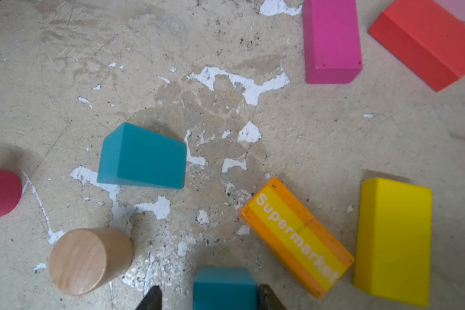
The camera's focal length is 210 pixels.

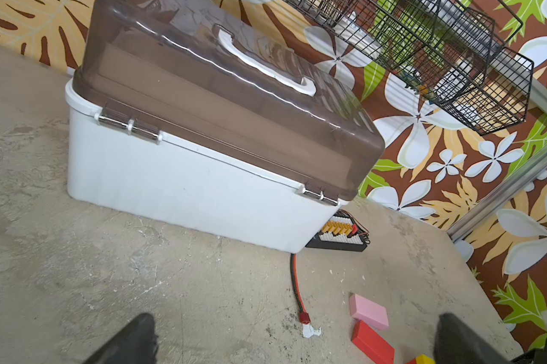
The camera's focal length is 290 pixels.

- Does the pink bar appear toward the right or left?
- right
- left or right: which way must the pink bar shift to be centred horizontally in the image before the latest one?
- left
